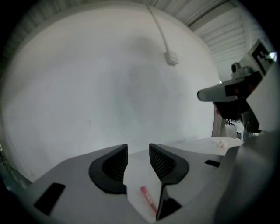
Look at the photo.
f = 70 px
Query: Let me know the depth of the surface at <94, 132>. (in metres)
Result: The camera is 0.275 metres from the surface at <94, 132>.
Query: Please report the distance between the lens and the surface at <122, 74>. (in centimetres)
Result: The surface at <122, 74> sits about 29.3 centimetres away.
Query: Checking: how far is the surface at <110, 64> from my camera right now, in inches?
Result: Somewhere near 10.6 inches.
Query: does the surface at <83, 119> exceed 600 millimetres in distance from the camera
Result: no
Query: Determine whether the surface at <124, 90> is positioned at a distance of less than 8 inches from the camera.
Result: no
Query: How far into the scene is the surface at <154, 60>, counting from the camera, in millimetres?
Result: The depth is 334 millimetres.
